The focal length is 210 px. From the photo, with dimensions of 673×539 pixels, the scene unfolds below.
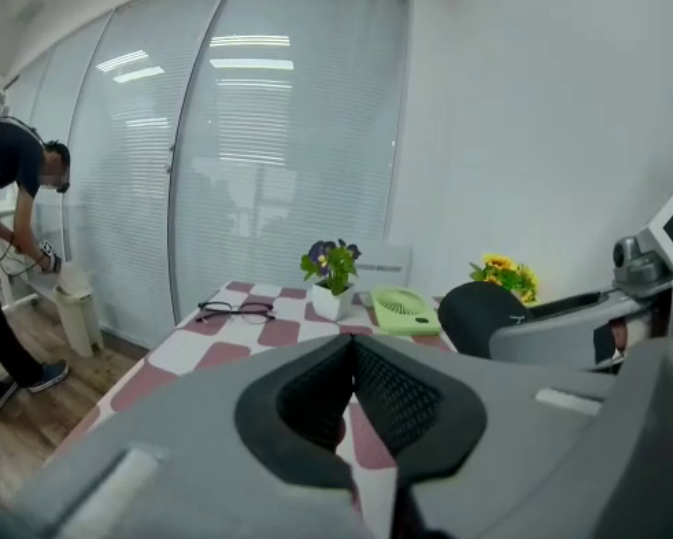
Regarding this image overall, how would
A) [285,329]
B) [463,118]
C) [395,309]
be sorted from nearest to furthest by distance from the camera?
[285,329]
[395,309]
[463,118]

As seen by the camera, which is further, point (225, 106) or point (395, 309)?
point (225, 106)

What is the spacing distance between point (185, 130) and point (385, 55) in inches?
41.58

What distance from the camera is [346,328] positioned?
1.266 feet

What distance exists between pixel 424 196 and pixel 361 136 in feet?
1.328

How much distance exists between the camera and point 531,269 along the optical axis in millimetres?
431

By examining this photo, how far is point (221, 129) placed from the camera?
2.484 feet

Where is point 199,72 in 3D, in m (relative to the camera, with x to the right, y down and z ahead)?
(-0.715, -0.937, 0.646)

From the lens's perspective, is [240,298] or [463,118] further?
[463,118]

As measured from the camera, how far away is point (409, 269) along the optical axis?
0.947m

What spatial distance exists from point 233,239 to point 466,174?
1070 mm

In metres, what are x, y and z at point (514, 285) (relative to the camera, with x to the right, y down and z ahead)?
(0.410, 0.053, 0.388)

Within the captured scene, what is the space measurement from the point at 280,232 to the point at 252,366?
890 mm

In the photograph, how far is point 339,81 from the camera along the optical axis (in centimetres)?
71.4

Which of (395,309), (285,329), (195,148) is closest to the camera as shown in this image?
(285,329)

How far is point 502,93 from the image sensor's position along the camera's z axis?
43.9 cm

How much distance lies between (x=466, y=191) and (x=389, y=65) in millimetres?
733

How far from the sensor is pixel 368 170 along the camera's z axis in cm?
84.9

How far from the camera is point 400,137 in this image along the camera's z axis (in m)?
0.793

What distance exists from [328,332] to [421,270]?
745mm

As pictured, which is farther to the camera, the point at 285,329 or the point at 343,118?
the point at 343,118

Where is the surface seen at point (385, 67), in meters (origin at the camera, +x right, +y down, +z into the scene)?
(0.225, -0.960, 0.694)

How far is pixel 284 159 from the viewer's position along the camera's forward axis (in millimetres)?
819
